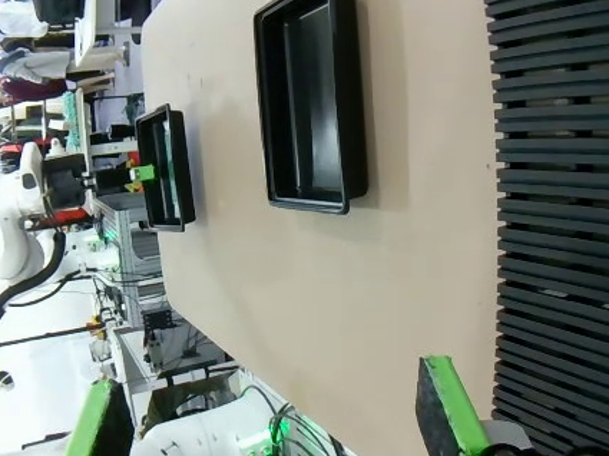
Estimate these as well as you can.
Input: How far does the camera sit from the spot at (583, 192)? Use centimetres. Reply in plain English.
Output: The distance between the camera and the spot at (583, 192) comes out to 22.2 cm.
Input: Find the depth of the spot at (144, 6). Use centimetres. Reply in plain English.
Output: The distance from the camera to the spot at (144, 6) is 272.1 cm.
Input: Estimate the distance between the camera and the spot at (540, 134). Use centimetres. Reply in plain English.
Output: The depth of the spot at (540, 134) is 24.5 cm.
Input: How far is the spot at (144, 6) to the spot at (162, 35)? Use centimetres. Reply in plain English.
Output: Between the spot at (144, 6) and the spot at (162, 35), the distance is 219.0 cm.
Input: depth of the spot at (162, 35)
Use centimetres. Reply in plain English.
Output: The depth of the spot at (162, 35) is 85.9 cm.
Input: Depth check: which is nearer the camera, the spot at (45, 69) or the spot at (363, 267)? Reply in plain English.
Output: Depth-wise, of the spot at (45, 69) and the spot at (363, 267), the nearer is the spot at (363, 267).
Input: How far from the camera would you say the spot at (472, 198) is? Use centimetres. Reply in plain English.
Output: From the viewpoint of this photo, the spot at (472, 198) is 31.4 cm away.
